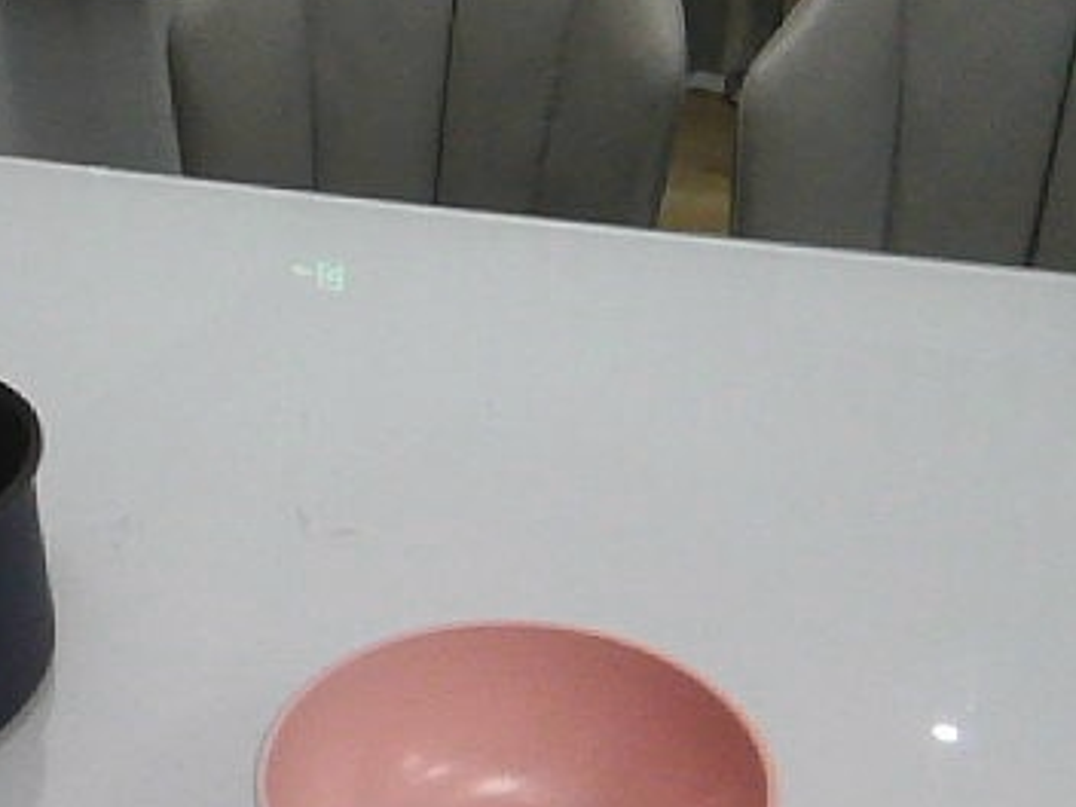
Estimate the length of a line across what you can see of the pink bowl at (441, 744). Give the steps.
Actual size ≈ 13.1 cm
Edge pixels: (258, 781), (771, 787)
Size in pixels = sqrt((771 - 258)^2 + (787 - 781)^2) = 513 px
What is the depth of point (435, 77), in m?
1.430
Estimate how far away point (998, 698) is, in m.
0.508
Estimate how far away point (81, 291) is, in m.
0.837
